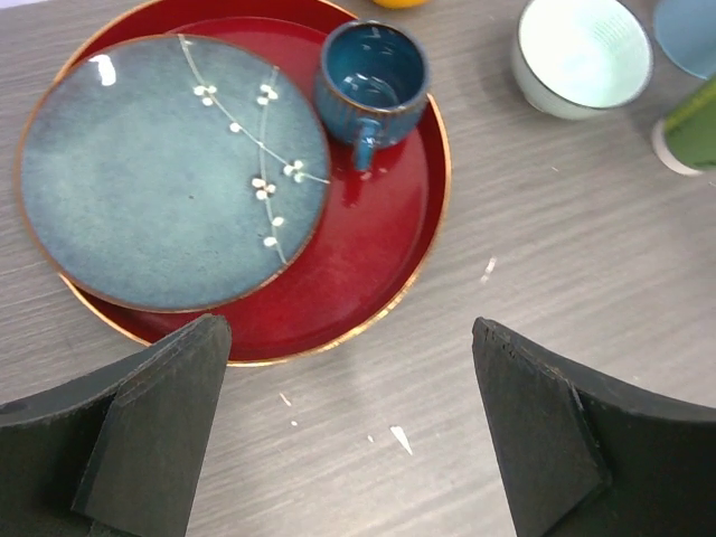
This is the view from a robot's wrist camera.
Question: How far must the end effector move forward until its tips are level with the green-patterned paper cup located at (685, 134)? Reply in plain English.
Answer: Approx. 234 mm.

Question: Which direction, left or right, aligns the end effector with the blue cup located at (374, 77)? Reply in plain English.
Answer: Right for the blue cup located at (374, 77).

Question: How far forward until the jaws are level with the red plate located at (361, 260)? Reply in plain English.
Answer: Estimated 140 mm.

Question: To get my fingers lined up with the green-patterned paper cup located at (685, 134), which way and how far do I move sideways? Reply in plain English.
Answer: Probably 276 mm right.

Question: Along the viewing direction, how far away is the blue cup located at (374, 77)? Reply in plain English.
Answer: Approximately 350 mm.

